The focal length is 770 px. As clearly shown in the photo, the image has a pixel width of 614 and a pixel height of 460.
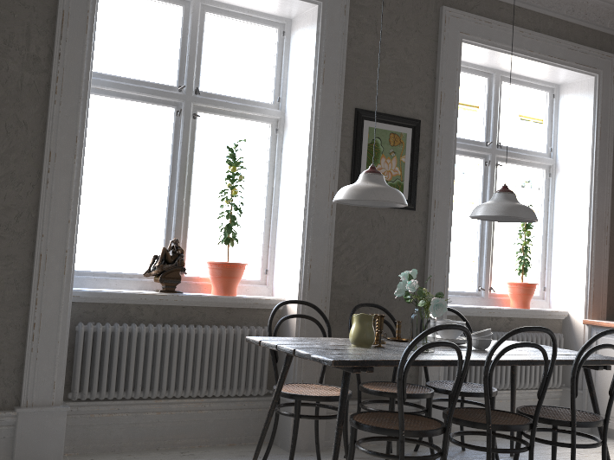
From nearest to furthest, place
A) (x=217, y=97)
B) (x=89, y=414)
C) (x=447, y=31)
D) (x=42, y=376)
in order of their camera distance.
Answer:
(x=42, y=376) → (x=89, y=414) → (x=217, y=97) → (x=447, y=31)

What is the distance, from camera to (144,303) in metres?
4.46

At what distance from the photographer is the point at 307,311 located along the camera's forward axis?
4.72 metres

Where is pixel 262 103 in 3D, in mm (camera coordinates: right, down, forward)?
(-291, -838, 5052)

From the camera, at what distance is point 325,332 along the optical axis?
4.51 m

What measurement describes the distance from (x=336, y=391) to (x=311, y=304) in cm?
56

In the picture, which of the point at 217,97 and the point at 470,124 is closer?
the point at 217,97

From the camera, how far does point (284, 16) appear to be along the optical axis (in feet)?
16.7

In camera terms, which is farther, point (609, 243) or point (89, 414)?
point (609, 243)

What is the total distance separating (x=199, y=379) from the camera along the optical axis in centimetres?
461

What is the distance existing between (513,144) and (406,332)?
6.47 metres

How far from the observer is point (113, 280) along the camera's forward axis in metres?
4.55

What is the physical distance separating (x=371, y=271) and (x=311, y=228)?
1.76 feet

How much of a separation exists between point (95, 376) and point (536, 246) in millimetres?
8164

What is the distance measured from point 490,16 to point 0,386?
402 centimetres

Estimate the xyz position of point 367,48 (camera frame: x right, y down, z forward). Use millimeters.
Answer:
(396, -1185, 4979)

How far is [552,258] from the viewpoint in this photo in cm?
623

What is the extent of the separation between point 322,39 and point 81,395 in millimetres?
2549

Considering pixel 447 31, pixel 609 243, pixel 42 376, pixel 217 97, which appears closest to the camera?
pixel 42 376

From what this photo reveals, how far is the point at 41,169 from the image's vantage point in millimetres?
4011

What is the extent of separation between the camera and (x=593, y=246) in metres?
5.93

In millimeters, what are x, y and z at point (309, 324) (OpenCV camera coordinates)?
(17, 582, 4726)
